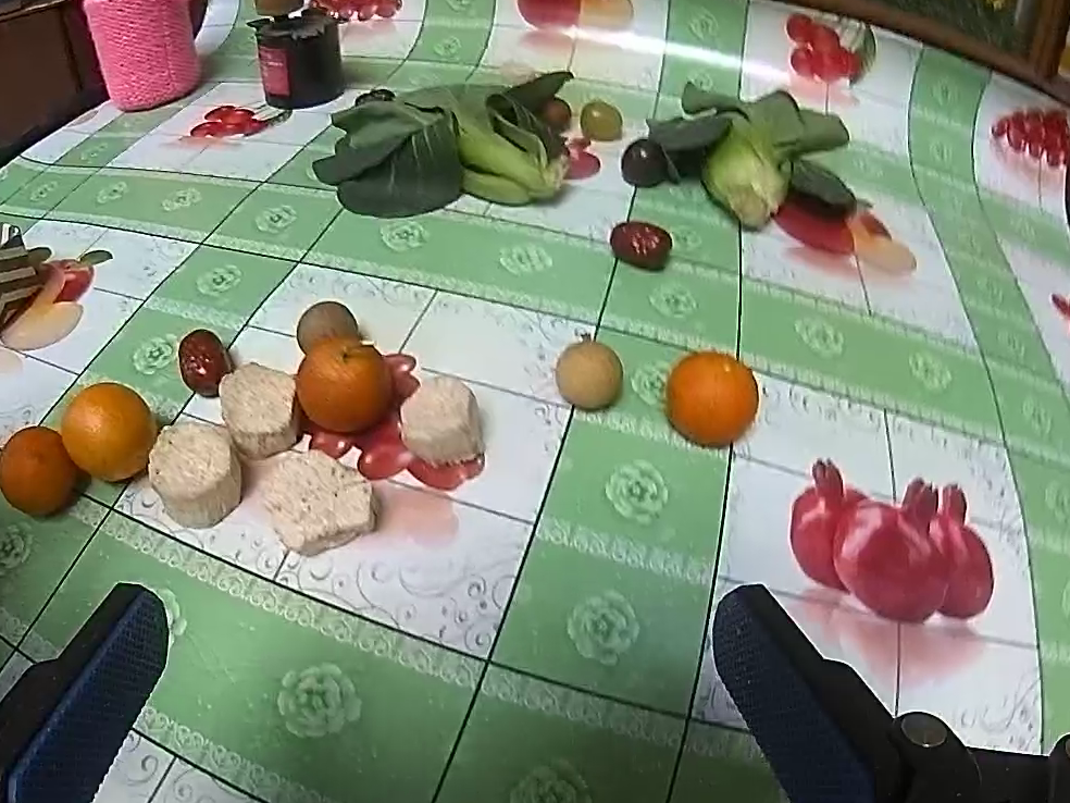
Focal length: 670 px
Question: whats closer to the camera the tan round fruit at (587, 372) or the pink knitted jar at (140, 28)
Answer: The tan round fruit

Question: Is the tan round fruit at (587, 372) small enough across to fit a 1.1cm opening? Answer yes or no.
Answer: No

